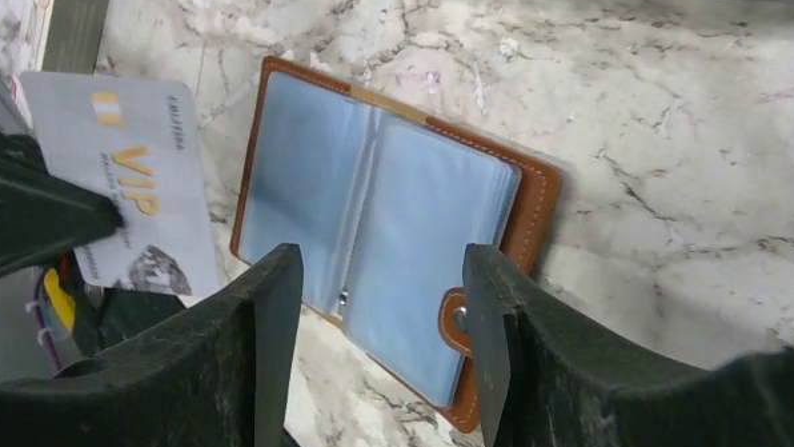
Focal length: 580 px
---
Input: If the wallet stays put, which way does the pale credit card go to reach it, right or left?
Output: Right.
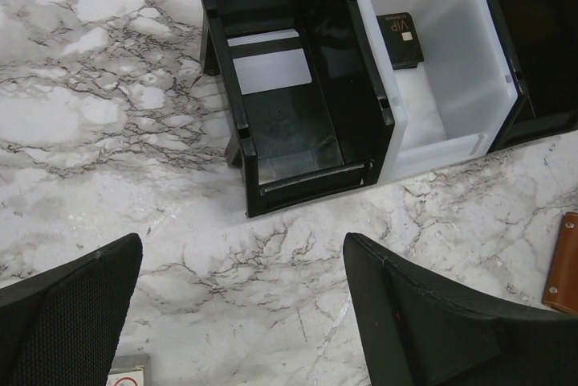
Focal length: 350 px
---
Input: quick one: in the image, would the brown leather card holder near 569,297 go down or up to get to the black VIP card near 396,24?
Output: Up.
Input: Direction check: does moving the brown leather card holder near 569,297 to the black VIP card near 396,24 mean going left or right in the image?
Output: Left.
